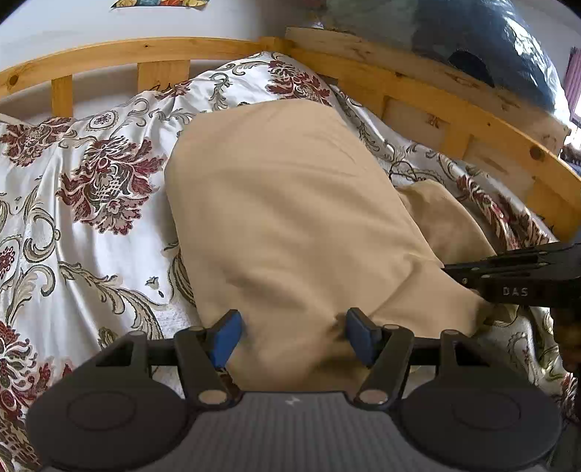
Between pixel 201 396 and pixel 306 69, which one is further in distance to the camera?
pixel 306 69

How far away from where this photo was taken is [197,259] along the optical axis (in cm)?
18.2

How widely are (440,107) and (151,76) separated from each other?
583 millimetres

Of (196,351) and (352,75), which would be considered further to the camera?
(352,75)

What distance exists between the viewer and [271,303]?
15.5 centimetres

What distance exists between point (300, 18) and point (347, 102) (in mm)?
417

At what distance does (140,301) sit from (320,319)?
15.2 centimetres

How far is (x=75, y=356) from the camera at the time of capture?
0.453ft

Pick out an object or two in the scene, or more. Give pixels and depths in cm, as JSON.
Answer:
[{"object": "tan garment", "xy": [291, 216], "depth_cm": 17.7}]

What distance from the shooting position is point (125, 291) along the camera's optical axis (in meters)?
0.204

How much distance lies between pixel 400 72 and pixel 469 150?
209mm

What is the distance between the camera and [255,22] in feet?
1.903

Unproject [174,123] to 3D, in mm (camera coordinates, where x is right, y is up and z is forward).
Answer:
(-186, 183, 388)

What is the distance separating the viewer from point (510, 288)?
0.464 ft

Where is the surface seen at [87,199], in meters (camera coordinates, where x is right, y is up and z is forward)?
(-0.245, 0.048, 0.264)

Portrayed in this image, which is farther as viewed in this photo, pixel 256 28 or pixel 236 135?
pixel 256 28

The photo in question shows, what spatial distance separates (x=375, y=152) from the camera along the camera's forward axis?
0.474 meters

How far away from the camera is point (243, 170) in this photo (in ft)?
0.638
